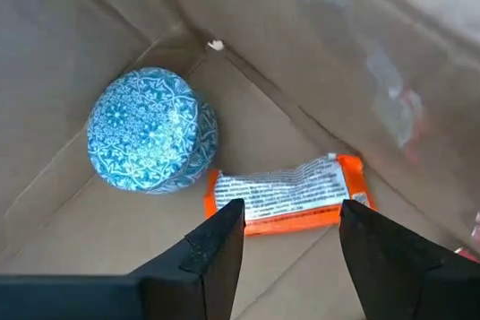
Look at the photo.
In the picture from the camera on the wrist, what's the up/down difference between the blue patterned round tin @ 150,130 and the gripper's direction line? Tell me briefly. Shift 23 mm up to line up.
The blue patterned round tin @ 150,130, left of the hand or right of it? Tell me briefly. From what I can see, left.
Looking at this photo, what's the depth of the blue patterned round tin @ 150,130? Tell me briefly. Around 133 mm.
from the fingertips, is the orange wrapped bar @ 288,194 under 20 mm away No.
